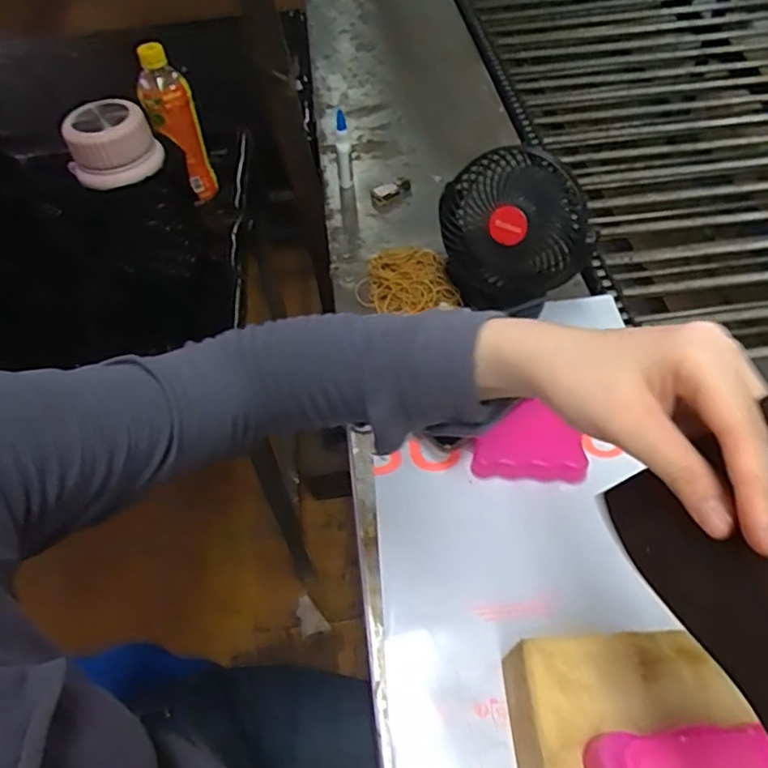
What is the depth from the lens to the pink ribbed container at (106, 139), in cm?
65.9
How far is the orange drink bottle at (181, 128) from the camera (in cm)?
81.3
